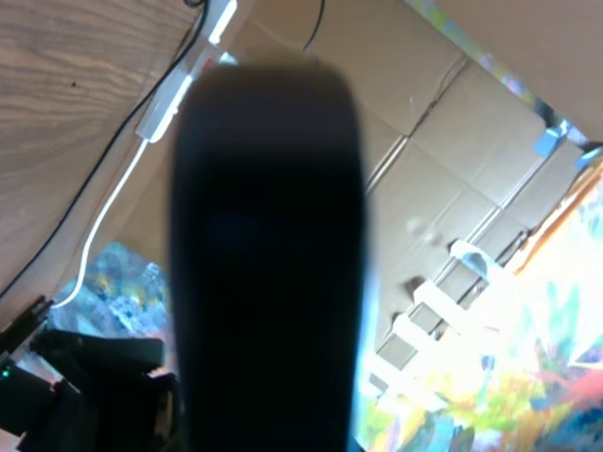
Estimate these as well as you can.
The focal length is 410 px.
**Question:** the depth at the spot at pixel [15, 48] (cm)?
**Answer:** 19.3 centimetres

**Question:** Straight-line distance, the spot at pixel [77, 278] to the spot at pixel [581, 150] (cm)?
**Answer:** 115.1 centimetres

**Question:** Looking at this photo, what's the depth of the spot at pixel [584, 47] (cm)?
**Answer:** 66.0 centimetres

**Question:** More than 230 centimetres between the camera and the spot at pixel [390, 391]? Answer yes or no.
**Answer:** No

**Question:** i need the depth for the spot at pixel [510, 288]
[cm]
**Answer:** 114.6 centimetres

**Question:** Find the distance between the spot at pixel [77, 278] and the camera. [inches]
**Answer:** 26.2 inches

